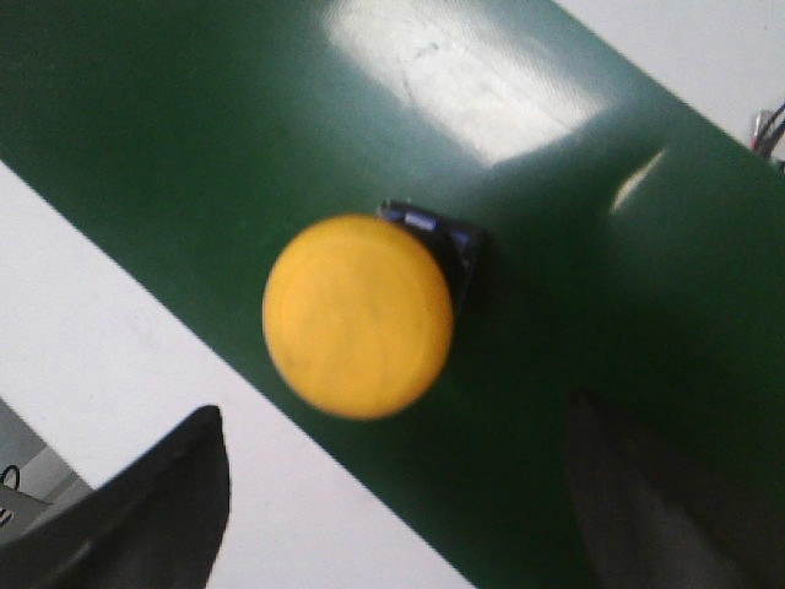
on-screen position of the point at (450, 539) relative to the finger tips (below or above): below
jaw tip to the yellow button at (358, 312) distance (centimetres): 3.0
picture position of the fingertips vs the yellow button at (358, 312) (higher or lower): lower
